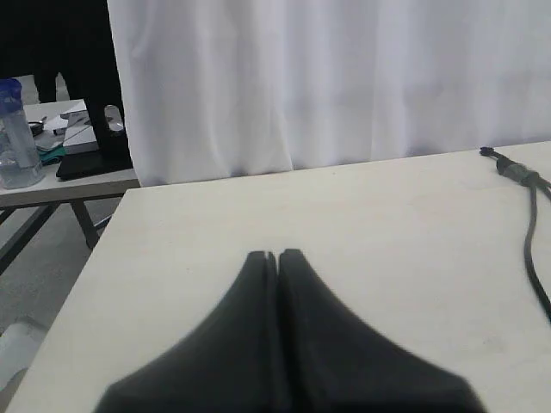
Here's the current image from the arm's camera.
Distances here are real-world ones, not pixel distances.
Measured point to point, the point at (374,55) and the point at (213,203) are 326 millimetres apart.
The z-distance from the camera to the point at (429,191) is 598 millimetres.
Of the point at (195,222) and the point at (355,338), the lower depth value goes to the point at (355,338).
In this image, the depth of the point at (73,159) is roughly 828 millimetres.
The depth at the point at (213,203) is 625 millimetres.
The point at (374,55) appears at a camera distance of 634 millimetres.
The depth at the point at (329,212) is 569 millimetres.
